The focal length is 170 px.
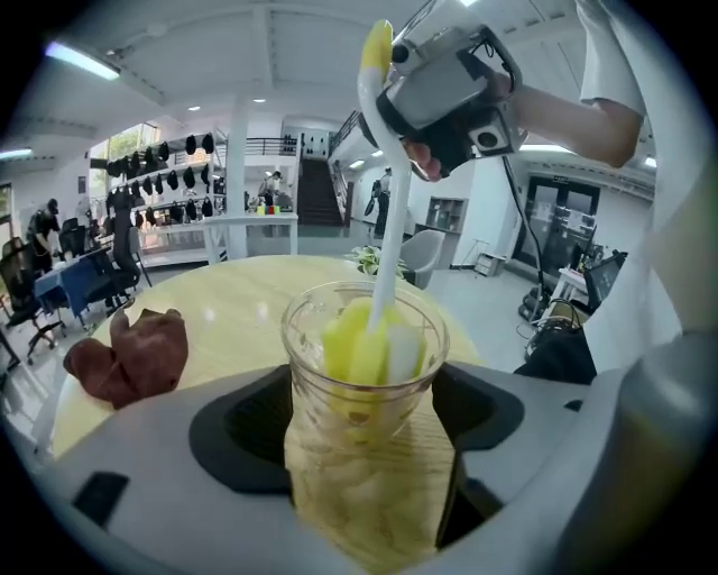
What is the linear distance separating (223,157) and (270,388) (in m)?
3.22

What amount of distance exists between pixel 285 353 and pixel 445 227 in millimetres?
3270

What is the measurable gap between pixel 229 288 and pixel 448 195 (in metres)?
3.43

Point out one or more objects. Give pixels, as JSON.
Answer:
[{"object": "clear glass cup", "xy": [362, 403]}]

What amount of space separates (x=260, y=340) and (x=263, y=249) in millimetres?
3115

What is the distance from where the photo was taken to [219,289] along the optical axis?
0.26m

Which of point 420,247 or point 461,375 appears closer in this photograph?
point 461,375

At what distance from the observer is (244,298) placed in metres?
0.24

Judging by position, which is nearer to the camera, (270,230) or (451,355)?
(451,355)

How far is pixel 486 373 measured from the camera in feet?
0.23

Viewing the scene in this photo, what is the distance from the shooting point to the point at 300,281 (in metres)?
0.32

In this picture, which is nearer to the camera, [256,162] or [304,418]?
[304,418]

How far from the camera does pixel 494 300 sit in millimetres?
2024

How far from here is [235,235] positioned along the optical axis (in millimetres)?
2262

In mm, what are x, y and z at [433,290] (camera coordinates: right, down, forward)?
(976, 93, 2145)

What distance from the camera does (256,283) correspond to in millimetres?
295

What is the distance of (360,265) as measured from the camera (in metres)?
0.27

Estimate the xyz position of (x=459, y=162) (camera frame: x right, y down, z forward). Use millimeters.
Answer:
(93, -114, 126)
